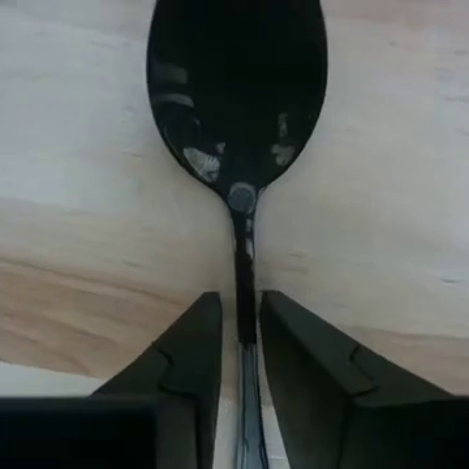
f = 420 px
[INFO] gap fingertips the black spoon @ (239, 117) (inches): 2
